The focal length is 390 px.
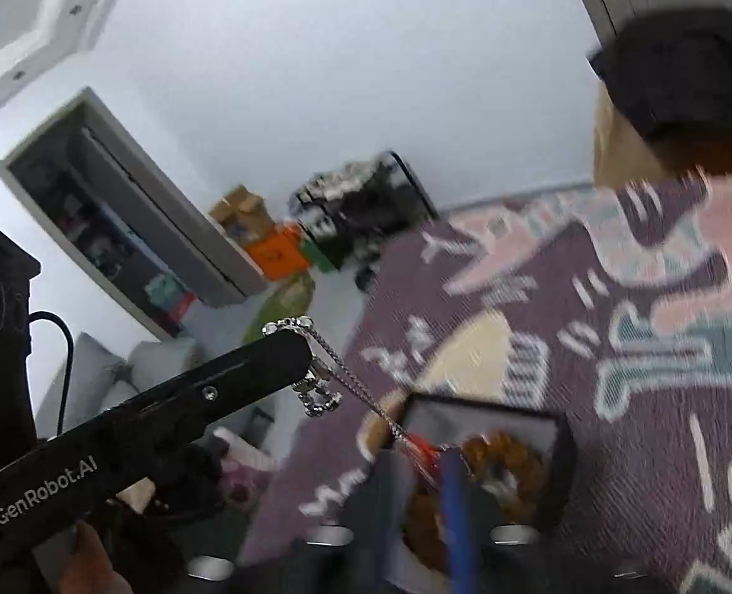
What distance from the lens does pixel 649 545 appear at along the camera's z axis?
5.18 inches

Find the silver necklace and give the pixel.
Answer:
(319, 399)

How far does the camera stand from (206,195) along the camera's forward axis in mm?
2422

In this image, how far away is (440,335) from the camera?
0.340m

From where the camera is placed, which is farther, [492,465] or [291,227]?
[291,227]

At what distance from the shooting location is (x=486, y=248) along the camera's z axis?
37.9cm

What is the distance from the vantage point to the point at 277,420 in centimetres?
161.8

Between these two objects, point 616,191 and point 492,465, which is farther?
point 616,191

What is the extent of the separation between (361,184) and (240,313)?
4.958 feet

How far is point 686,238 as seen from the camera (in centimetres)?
24.4

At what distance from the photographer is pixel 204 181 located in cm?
239.3

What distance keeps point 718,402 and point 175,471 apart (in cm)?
114.4

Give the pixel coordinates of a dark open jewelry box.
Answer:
(562, 453)

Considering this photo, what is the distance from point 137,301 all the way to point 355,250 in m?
2.269

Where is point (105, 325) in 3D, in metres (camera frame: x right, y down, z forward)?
(-1.518, 0.092, 1.890)

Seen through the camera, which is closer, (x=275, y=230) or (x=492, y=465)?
(x=492, y=465)

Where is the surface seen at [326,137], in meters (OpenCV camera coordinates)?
(-0.214, -0.810, 1.852)

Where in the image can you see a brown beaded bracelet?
(499, 456)

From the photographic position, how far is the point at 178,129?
2.103m

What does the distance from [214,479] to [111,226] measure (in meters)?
2.803
